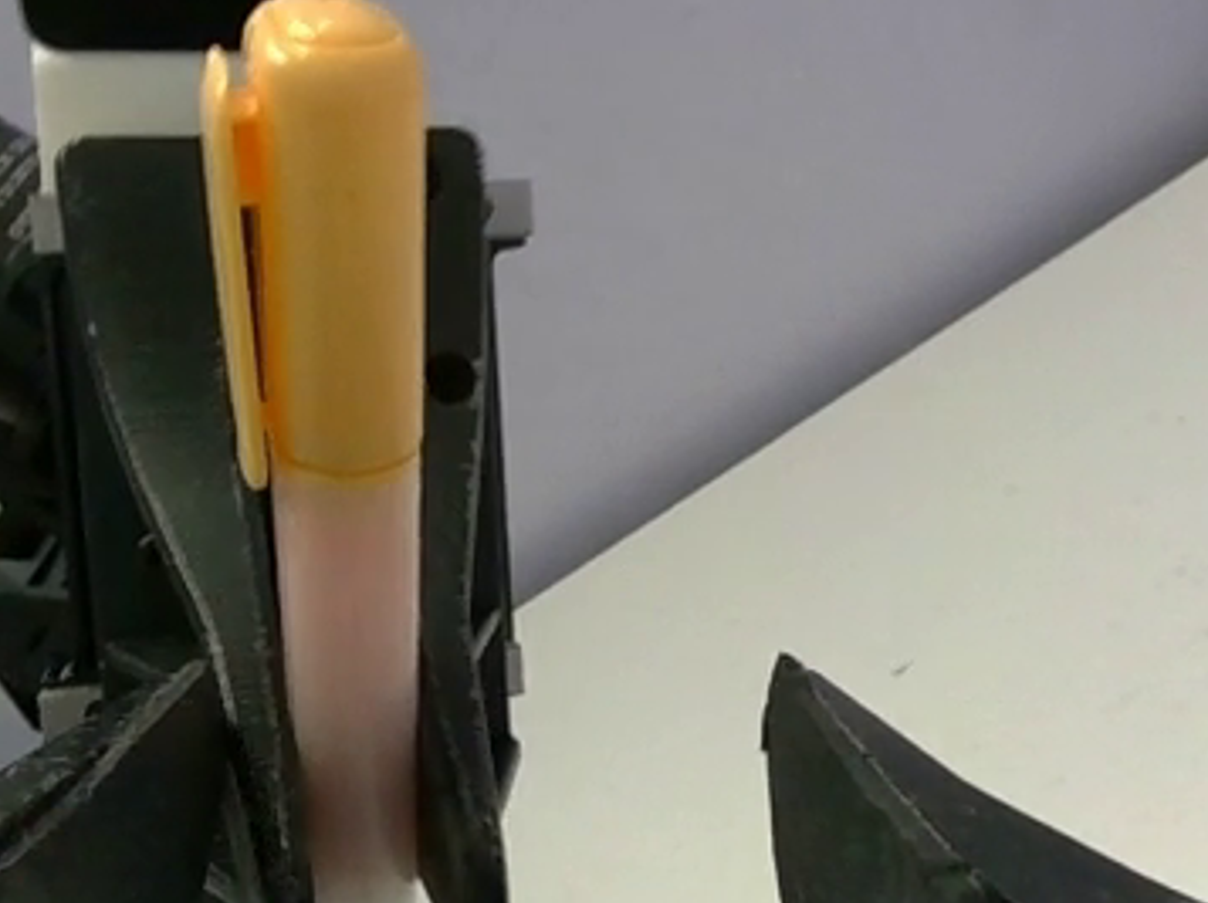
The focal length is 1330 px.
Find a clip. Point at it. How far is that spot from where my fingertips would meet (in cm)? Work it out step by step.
Where the fingertips would meet: at (490, 695), depth ≈ 14.9 cm
Clip: at (228, 106), depth ≈ 11.2 cm
Forward = object depth - fingertip depth = 11.2 - 14.9 = -3.7 cm
Right of the fingertips ≈ -2.1 cm
Down from the fingertips ≈ -5.4 cm
Distance = √(forward² + right² + down²) = √((-3.7)² + (-2.1)² + (-5.4)²) = 6.9 cm
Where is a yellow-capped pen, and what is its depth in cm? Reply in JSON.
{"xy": [319, 140], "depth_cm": 10.9}
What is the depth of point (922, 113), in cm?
78.2
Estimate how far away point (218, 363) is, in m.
0.181
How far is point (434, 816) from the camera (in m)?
0.150
